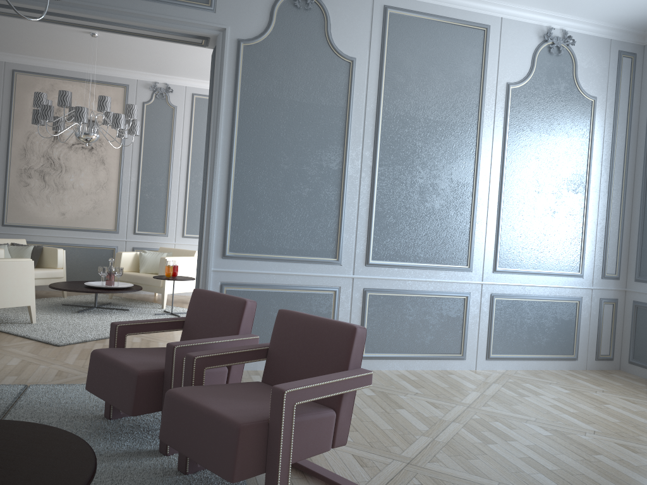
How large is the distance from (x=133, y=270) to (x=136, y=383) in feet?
14.7

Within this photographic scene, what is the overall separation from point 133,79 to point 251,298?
4377 mm

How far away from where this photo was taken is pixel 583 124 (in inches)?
174

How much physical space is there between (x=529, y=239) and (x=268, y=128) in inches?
85.5

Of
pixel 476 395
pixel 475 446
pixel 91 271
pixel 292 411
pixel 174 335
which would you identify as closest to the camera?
pixel 292 411

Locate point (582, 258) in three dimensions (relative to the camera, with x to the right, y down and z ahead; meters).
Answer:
(2.06, 0.21, 4.45)

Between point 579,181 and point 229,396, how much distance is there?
3.53 metres

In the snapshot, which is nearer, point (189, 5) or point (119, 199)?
point (189, 5)

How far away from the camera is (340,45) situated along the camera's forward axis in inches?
152

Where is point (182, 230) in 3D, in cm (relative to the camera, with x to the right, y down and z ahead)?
(-179, -2, 714)

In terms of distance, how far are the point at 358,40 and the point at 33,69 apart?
4606 mm

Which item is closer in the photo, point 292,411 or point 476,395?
point 292,411

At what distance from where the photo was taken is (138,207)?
6.98 metres

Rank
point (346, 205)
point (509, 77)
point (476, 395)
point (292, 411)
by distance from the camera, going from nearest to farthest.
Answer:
point (292, 411) < point (476, 395) < point (346, 205) < point (509, 77)

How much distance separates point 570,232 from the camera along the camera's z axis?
442cm

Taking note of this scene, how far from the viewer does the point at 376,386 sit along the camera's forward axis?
3.57m

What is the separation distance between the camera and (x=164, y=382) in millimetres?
2308

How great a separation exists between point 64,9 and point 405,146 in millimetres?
2360

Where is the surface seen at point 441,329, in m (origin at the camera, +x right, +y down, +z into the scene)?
(0.87, 0.72, 4.14)

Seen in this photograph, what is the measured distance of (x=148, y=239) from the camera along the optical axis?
23.1ft

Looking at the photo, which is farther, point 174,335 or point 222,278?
point 174,335

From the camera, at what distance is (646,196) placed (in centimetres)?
445

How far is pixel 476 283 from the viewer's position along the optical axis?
13.8ft
